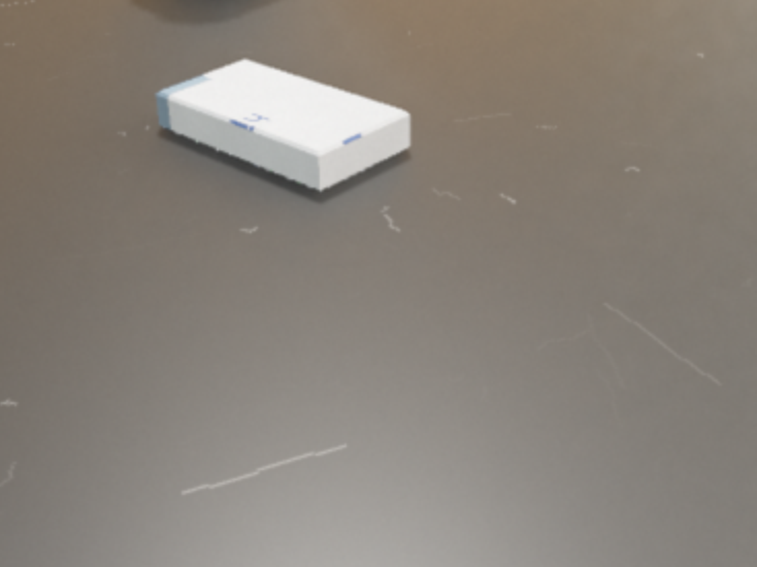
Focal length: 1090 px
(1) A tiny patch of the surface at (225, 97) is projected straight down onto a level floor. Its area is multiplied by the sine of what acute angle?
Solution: 90°
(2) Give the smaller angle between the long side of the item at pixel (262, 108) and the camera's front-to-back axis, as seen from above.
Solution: 48°
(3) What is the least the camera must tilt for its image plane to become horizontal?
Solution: 58°
